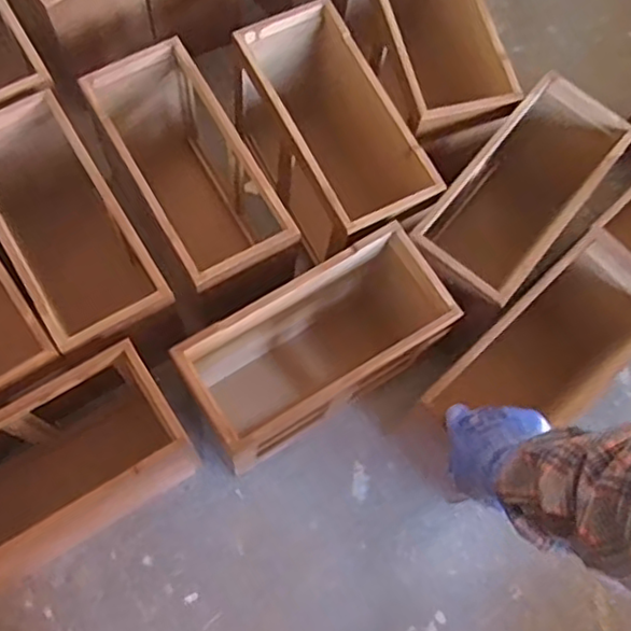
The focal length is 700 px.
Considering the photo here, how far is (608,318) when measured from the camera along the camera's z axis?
31.35 inches

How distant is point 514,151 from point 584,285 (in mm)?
247

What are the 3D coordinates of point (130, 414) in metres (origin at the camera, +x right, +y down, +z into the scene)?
(-0.247, 0.133, 0.910)

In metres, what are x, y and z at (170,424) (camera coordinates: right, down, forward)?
(-0.146, 0.111, 0.684)

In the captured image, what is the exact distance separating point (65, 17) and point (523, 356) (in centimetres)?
68.2

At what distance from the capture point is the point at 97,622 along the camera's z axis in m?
0.81

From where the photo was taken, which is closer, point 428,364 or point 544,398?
point 544,398

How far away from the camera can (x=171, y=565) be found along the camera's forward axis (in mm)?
837

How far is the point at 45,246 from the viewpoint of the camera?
855mm

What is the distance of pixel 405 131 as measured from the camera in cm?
81.2

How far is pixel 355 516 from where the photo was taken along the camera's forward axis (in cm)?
86.5

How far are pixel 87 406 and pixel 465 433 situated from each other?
1.599 feet

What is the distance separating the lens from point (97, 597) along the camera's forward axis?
82.0cm

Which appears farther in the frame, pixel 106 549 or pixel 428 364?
pixel 428 364

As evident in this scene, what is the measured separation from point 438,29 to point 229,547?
2.349 ft

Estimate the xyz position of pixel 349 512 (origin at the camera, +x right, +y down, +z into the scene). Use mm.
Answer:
(41, 250, 865)

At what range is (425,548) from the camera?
34.02 inches

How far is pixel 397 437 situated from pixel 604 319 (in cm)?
28.4

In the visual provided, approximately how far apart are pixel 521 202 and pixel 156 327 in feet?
1.73

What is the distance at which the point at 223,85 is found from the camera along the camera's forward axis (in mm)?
1056
